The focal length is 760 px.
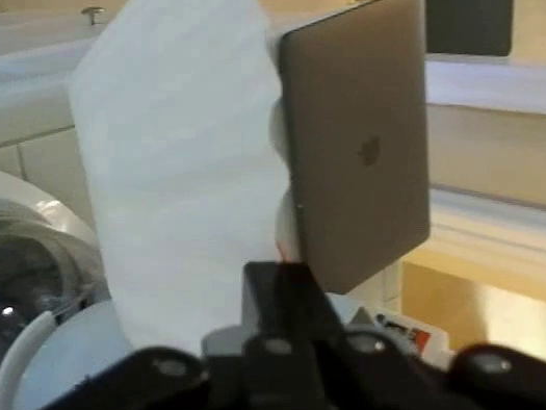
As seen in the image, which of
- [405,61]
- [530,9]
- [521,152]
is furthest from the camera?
[530,9]

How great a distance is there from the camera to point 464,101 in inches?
75.39

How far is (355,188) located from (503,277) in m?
1.15

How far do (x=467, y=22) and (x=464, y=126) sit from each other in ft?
1.46

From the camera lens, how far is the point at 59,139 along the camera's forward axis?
0.59 metres

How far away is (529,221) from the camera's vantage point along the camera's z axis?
1838 millimetres

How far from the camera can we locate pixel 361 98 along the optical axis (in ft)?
2.77

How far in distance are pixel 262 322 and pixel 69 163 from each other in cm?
49.0

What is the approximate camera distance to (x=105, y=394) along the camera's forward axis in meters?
0.11

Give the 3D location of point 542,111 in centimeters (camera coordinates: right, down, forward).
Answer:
(57.4, -20.2, 178.7)

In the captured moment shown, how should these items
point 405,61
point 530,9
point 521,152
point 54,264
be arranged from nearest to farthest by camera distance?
point 54,264
point 405,61
point 521,152
point 530,9

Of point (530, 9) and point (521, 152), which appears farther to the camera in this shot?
point (530, 9)

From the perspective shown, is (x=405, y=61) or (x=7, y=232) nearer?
(x=7, y=232)

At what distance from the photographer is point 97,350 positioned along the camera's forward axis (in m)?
0.32

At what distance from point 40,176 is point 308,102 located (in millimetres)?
306

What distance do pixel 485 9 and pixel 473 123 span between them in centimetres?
51.9

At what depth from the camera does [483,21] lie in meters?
2.28

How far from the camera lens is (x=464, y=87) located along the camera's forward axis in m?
1.91

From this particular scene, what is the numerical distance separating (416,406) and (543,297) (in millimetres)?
1848

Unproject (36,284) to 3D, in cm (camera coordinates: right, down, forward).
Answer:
(-14.0, 4.7, 43.7)

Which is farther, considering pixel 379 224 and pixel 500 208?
pixel 500 208

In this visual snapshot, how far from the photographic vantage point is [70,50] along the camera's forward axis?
0.70 meters

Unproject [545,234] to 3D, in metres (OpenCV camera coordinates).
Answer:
(0.586, 0.067, 1.799)
